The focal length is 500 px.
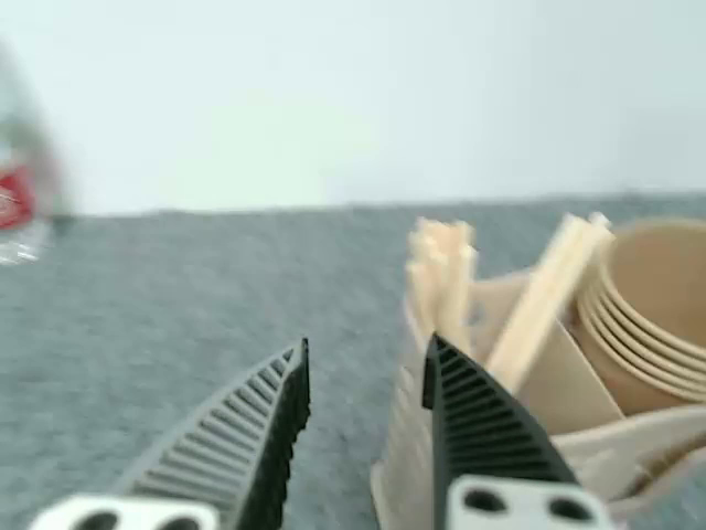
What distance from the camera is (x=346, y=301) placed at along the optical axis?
1.197ft

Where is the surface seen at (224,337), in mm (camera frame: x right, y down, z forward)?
(-77, 51, 331)

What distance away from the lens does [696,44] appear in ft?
1.485

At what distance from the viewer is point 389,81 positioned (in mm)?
461

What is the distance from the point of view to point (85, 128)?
46.0 centimetres

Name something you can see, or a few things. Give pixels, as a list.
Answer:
- paper cups [651,304]
- wooden chopsticks [547,293]

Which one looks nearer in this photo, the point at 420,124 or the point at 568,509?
the point at 568,509

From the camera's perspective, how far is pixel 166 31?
411 millimetres

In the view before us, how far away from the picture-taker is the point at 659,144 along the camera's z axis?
52.9cm

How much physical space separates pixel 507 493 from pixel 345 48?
1.389ft

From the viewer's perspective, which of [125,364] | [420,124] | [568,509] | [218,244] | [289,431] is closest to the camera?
[568,509]

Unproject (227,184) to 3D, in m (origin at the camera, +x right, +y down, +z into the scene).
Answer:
(-0.117, -0.076, 0.517)

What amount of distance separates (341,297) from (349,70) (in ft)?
0.701

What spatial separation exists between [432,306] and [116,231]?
0.297 meters

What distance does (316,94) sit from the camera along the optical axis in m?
0.462

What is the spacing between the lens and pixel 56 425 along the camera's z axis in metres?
0.278

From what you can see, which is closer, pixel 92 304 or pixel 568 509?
pixel 568 509
